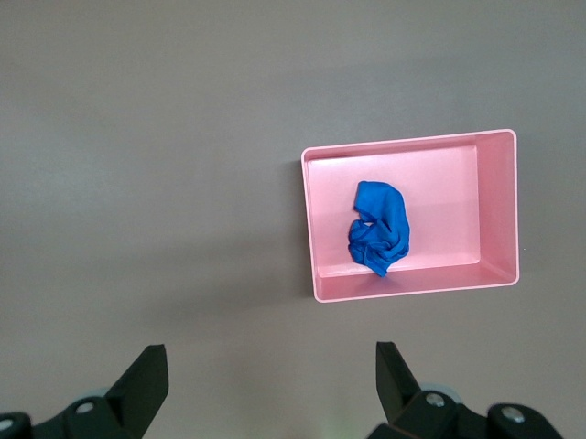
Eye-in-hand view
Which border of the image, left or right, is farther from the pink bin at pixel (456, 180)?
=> Left
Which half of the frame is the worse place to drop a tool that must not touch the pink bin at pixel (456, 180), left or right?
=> Right
